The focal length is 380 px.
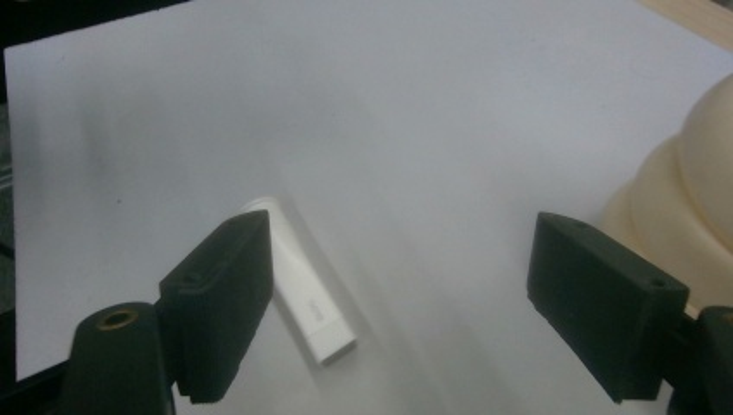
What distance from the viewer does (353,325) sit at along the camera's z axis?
0.19 metres

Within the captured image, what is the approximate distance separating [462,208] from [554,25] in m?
0.21

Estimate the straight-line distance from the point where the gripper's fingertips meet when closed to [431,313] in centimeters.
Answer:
9.3

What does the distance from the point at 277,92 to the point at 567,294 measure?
9.81 inches

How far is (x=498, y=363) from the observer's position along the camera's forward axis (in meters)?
0.17

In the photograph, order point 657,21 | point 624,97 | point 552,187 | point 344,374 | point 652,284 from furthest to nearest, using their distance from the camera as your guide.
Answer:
point 657,21 > point 624,97 > point 552,187 > point 344,374 > point 652,284

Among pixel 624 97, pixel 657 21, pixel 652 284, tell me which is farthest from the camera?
pixel 657 21

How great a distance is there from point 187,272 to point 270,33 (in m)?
0.30

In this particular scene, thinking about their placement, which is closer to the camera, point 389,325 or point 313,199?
point 389,325

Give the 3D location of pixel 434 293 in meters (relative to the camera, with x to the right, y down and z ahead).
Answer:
(0.036, 0.044, 0.194)

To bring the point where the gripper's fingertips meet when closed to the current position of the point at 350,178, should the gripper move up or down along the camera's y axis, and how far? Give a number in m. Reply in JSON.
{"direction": "up", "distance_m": 0.024}

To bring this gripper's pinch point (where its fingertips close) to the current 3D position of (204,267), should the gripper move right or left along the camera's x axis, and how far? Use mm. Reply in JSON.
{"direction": "left", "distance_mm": 39}

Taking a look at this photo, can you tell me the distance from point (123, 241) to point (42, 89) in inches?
6.87

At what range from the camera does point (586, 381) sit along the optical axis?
0.17 meters

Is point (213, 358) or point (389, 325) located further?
point (389, 325)

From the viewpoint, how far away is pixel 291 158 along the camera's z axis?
9.68 inches

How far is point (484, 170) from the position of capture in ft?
0.77

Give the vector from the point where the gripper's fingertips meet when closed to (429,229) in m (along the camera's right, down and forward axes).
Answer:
(0.027, 0.006, 0.102)

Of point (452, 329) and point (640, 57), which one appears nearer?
point (452, 329)

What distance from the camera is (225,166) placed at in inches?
9.59

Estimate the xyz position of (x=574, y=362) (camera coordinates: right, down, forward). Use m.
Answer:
(0.098, 0.073, 0.174)

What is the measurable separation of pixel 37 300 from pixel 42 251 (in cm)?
3.1

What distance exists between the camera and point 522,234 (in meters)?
0.21

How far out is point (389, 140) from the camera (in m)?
0.25

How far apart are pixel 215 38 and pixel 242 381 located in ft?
0.90

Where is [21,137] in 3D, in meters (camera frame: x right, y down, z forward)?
(-0.244, -0.049, 0.264)

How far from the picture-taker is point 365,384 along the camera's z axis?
172 mm
